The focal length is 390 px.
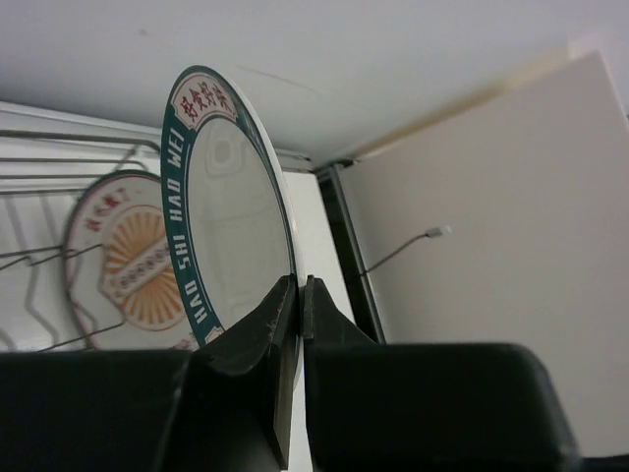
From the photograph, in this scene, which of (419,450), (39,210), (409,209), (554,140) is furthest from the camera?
(409,209)

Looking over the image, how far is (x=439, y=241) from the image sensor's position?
2.998ft

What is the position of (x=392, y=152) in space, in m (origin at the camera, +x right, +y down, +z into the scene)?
(0.188, -0.211, 0.973)

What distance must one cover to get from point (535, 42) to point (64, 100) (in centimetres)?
76.7

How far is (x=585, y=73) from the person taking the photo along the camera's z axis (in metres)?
0.73

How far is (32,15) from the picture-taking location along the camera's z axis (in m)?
0.35

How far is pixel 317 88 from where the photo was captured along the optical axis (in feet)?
2.09

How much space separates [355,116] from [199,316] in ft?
2.14

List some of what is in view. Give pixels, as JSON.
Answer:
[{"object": "thin cable", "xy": [403, 249]}]

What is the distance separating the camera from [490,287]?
85.2 cm

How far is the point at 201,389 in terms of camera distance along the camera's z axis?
42 mm

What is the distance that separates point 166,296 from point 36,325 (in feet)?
0.42

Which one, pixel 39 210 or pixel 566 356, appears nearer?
pixel 39 210

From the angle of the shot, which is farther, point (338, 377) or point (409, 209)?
point (409, 209)

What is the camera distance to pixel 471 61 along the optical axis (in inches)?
27.46

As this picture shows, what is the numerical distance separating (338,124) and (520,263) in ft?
1.59

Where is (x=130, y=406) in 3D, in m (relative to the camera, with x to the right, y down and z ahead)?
(-0.015, 0.013, 0.030)

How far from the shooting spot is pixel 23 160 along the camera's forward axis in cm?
40.2
